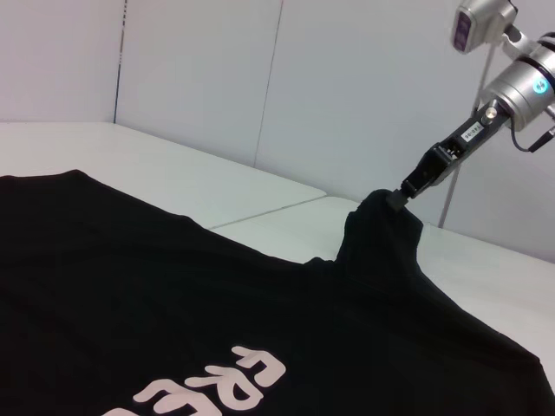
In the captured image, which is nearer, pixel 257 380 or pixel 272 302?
pixel 257 380

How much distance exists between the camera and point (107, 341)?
374 millimetres

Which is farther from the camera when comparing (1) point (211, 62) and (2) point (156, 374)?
(1) point (211, 62)

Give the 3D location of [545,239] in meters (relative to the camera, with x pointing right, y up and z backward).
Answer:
(0.409, -0.042, -0.796)

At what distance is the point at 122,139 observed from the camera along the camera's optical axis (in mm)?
1036

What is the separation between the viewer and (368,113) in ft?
2.950

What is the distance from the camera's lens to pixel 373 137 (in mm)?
903

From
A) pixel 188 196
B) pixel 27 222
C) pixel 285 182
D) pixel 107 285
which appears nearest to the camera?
pixel 107 285

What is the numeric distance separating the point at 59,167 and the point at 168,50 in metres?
0.417

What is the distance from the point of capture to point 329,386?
370 mm

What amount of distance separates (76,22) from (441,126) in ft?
2.313

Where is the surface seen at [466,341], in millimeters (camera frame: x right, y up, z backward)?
(170, -114, -466)

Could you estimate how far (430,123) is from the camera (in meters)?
0.853

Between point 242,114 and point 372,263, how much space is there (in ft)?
1.780

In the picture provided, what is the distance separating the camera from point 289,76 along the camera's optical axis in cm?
95.8

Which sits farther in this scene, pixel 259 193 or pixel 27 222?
pixel 259 193

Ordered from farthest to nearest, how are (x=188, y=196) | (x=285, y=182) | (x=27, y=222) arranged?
(x=285, y=182)
(x=188, y=196)
(x=27, y=222)

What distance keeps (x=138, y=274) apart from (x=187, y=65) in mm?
674

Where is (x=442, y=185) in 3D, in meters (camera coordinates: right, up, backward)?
(0.276, 0.041, -0.855)

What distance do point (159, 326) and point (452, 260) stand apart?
1.486 feet

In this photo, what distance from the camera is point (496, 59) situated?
786mm

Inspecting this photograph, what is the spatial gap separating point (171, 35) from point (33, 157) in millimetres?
417

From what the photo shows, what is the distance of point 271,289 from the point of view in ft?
1.656
